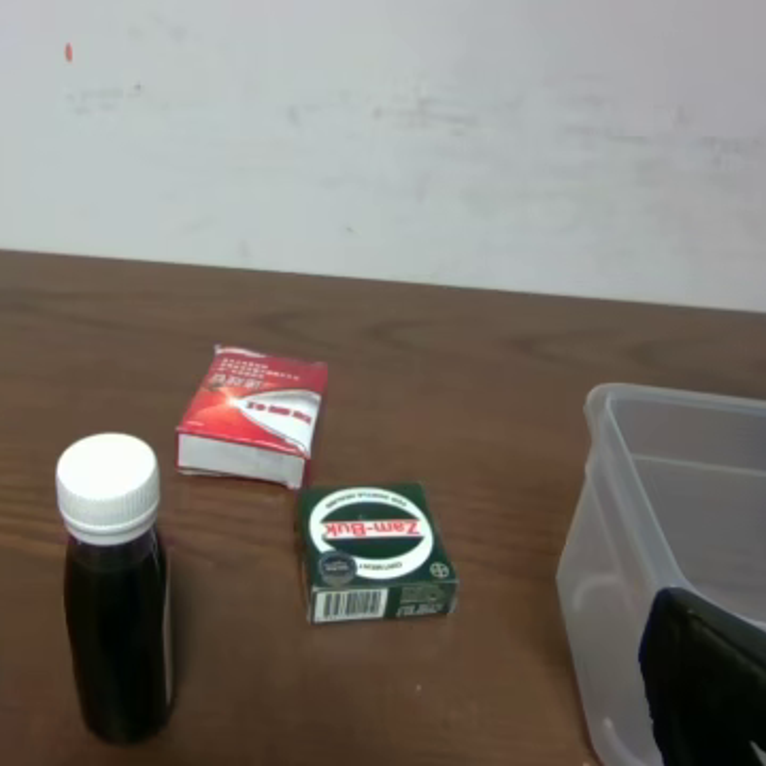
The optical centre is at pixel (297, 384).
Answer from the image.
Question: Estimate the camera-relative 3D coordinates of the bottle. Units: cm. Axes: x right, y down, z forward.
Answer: (-5.5, 6.0, 20.8)

